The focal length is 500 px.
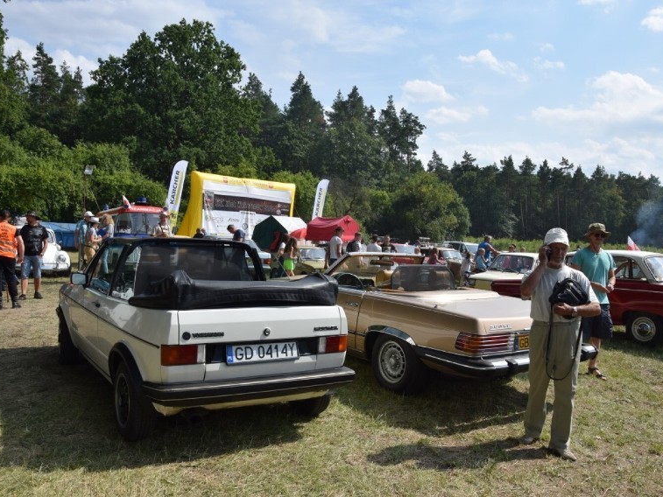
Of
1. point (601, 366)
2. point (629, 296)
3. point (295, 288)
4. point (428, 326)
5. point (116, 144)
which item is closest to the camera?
point (295, 288)

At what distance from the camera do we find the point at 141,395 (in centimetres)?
347

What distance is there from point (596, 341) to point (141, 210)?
13.7 m

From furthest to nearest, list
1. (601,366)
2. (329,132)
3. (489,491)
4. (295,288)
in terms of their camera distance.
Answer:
1. (329,132)
2. (601,366)
3. (295,288)
4. (489,491)

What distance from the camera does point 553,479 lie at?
3.49 metres

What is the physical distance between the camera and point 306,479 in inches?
132

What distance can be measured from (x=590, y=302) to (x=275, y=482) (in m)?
2.67

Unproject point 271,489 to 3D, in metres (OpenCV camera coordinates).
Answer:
(-0.38, 1.55, 3.21)

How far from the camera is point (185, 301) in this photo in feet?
11.3

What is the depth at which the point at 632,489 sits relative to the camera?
3.41 metres

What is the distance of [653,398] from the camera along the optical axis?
5.44 metres

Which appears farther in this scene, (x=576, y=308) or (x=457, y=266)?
(x=457, y=266)

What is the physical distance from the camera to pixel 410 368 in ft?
16.2

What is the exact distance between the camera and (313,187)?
51961 millimetres

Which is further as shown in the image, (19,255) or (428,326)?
(19,255)

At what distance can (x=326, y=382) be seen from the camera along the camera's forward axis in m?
3.79

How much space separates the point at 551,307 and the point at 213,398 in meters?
2.55

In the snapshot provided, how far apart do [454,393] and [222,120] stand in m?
44.2

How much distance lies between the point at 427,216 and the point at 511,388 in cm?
5266

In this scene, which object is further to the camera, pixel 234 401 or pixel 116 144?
pixel 116 144

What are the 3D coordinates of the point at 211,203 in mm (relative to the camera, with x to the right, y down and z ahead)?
(-4810, -1814, 20200)

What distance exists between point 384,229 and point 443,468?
5741cm

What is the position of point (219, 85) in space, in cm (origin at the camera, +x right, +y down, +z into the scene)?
(-1031, -1506, 4633)
